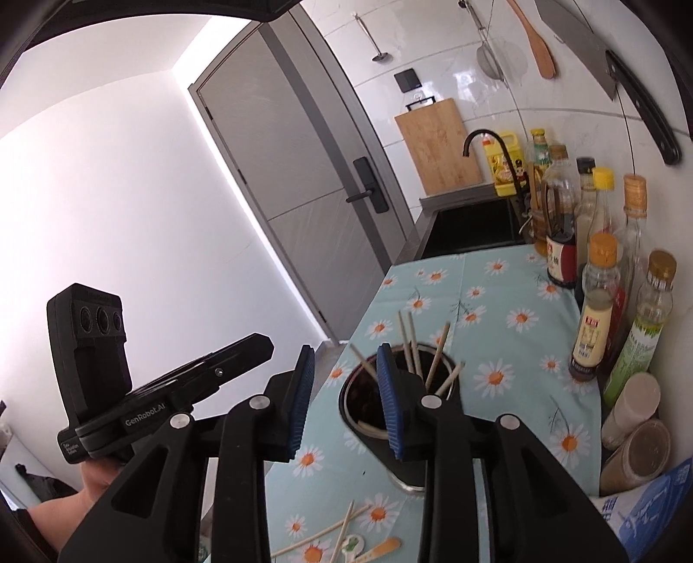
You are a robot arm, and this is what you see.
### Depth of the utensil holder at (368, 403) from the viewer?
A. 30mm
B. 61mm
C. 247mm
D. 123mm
C

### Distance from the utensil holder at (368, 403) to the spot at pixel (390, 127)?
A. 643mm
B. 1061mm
B

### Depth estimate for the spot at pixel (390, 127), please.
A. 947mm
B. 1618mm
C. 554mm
A

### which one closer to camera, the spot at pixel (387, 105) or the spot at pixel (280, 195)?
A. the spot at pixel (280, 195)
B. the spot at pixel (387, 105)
B

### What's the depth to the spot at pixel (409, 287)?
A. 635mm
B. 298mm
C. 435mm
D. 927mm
A

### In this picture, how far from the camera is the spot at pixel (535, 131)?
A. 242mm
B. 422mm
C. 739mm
B

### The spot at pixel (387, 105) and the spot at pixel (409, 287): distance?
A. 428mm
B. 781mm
B

